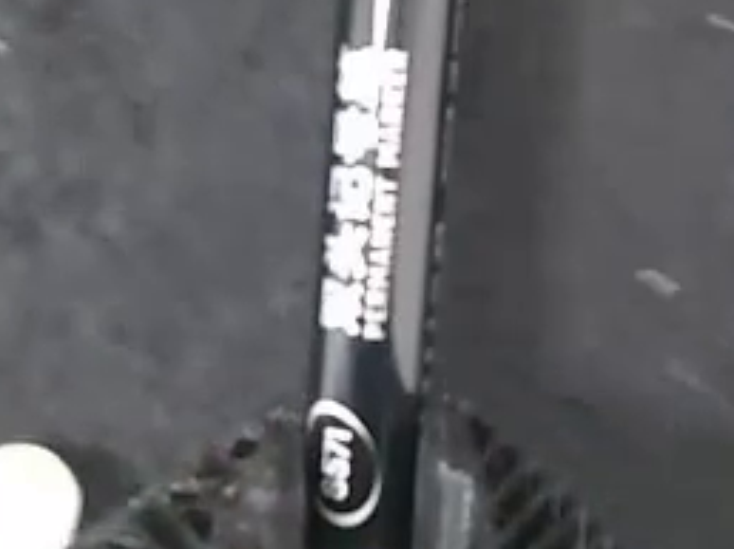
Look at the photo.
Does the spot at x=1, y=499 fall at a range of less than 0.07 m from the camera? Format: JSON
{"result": false}
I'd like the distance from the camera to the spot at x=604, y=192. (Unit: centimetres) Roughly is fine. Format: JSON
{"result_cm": 13}
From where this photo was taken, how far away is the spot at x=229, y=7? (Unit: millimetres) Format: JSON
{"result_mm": 129}
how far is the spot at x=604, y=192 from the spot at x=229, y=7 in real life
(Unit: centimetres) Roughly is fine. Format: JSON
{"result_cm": 4}
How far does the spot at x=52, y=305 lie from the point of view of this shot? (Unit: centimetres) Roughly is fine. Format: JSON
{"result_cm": 14}
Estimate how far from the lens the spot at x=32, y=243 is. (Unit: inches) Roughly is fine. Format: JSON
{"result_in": 5}
